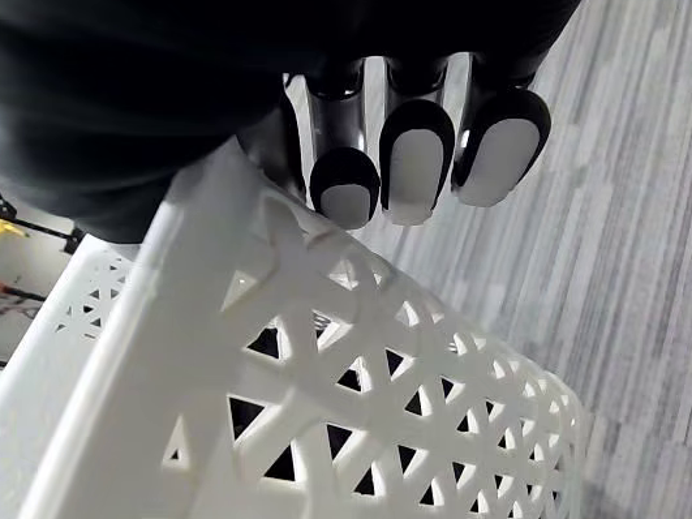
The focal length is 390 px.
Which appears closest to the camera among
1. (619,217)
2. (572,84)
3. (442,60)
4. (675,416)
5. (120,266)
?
(442,60)

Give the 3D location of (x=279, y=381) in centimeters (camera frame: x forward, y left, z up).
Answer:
(6.6, 1.1, -2.1)

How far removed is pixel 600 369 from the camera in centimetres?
62.2

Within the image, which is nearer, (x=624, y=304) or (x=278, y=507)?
(x=278, y=507)

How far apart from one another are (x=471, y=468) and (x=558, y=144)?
913 mm

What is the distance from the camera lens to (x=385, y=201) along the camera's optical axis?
0.110m

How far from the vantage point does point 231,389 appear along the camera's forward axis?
0.059 meters

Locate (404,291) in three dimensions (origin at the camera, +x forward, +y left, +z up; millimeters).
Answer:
(100, -15, -8)

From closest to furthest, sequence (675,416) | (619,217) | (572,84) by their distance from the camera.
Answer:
(675,416) → (619,217) → (572,84)

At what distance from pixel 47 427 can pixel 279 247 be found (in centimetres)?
21.0

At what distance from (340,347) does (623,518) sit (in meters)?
0.683

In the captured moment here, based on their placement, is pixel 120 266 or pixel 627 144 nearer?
pixel 120 266

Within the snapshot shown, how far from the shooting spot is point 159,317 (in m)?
0.053

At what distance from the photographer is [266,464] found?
62 millimetres

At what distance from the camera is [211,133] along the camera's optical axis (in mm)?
54

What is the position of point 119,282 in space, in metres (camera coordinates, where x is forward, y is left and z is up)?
(0.228, 0.129, -0.013)

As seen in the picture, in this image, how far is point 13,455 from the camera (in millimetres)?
195

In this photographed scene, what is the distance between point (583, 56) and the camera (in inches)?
34.34

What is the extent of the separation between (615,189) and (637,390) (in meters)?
0.358

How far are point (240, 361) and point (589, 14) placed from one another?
1171 millimetres

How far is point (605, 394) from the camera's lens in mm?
601

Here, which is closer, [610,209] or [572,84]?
[610,209]

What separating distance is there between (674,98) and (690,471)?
60.3cm
